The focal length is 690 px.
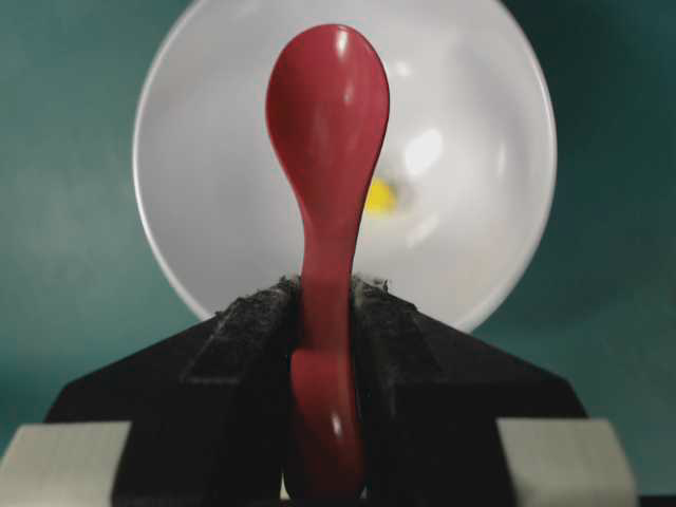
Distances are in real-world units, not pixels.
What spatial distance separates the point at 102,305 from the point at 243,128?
131 mm

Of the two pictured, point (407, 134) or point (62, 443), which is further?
point (407, 134)

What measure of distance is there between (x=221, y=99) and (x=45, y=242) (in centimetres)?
14.5

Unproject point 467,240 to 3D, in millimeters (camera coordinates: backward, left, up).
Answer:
(-256, -50, 9)

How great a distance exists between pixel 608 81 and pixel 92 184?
0.791 feet

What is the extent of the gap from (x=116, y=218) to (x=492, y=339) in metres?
0.190

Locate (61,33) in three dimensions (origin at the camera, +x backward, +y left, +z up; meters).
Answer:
(-0.335, 0.133, 0.113)

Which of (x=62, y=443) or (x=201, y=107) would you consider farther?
(x=201, y=107)

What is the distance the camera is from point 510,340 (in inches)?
11.54

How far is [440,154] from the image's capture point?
0.272 metres

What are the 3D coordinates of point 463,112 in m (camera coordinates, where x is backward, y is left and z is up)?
(-0.259, -0.049, 0.057)

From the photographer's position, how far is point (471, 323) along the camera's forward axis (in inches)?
8.97

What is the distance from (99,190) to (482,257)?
197mm

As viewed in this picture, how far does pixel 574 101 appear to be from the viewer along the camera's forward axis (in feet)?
0.893

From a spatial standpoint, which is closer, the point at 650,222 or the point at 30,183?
the point at 650,222

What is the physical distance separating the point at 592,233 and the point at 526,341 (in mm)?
52

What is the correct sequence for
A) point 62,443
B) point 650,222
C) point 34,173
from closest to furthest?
point 62,443 < point 650,222 < point 34,173

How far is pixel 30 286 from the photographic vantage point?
0.360 meters

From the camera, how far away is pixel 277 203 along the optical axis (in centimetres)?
29.3

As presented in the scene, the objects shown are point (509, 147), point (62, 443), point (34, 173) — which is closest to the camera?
point (62, 443)

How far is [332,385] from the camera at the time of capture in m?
0.144

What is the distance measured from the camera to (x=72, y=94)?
0.338m

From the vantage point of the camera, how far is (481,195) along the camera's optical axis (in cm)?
25.6
